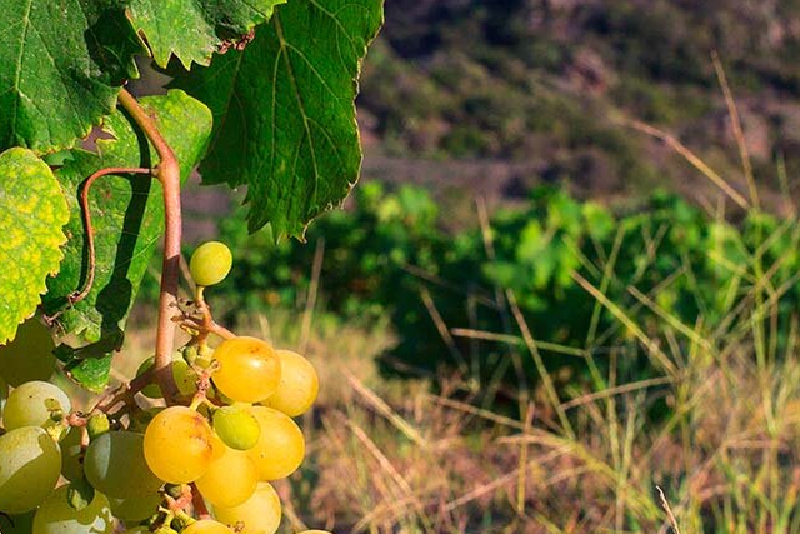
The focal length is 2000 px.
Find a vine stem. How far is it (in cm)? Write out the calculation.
Position in the image: (166, 235)
Edge pixels: (130, 91), (174, 399)
Size in the image = sqrt((174 - 130)^2 + (399 - 91)^2) = 311 px
Real size ≈ 8.5 cm
Depth = focal length * real size / size in the image = 2000 * 8.5 / 311 = 54.7 cm
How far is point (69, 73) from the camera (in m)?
0.527
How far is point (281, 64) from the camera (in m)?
0.603
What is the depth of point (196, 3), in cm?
53.4
